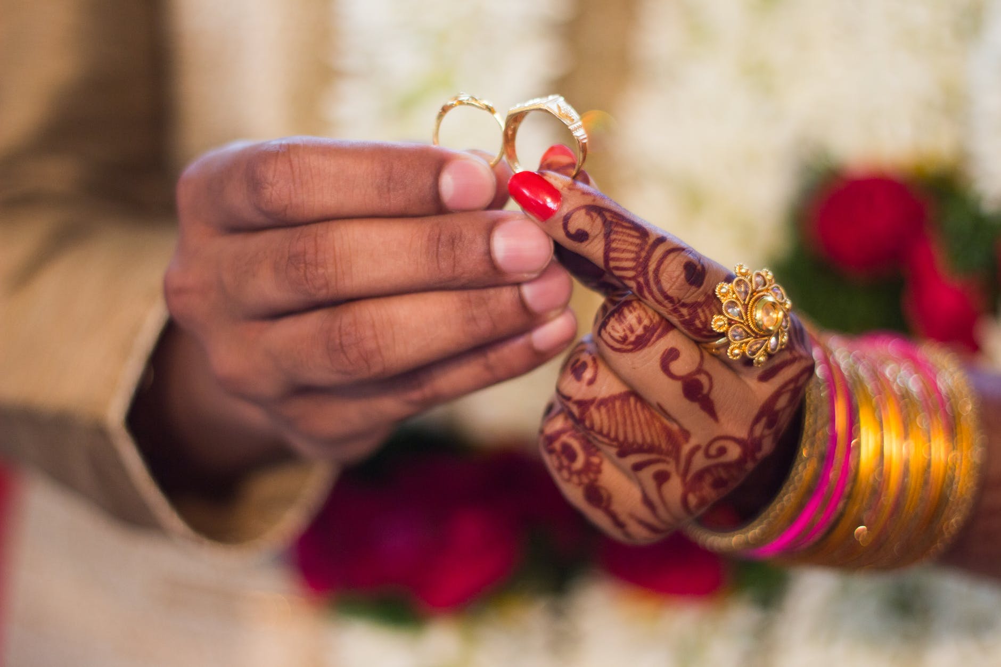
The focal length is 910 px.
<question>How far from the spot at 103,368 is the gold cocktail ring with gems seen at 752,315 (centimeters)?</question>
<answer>Roughly 22.7 cm</answer>
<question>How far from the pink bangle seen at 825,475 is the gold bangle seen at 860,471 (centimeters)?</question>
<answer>Roughly 1.2 cm</answer>
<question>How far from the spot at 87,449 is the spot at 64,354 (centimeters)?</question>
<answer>Roughly 3.6 cm</answer>
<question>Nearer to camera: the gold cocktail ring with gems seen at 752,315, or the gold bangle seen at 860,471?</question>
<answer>The gold cocktail ring with gems</answer>
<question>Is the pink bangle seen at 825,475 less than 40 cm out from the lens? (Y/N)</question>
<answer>Y</answer>
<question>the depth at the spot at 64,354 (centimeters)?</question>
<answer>Roughly 33.0 cm</answer>
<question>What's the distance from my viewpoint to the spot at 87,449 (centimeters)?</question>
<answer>Roughly 32.5 cm</answer>
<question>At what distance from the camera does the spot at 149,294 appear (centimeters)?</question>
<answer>Roughly 32.6 cm</answer>
